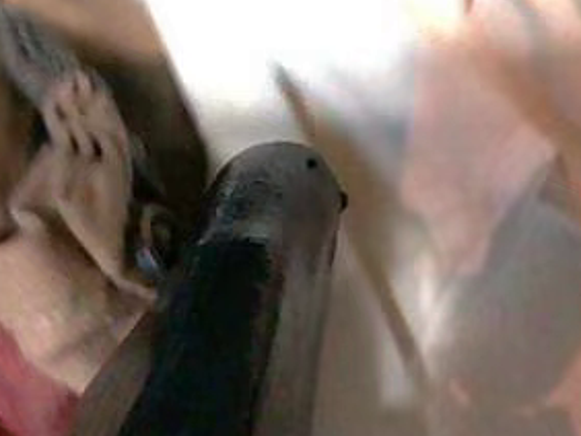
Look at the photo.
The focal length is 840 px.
Between the spot at (x=69, y=155) and the spot at (x=398, y=375), the lens is nearest to the spot at (x=69, y=155).
Looking through the camera, the spot at (x=571, y=58) is about 125 mm away.
From the look of it, the spot at (x=153, y=328) is 70 mm from the camera.
Between the spot at (x=291, y=17) and the spot at (x=21, y=208), the greater distance from the camera belongs to the spot at (x=291, y=17).
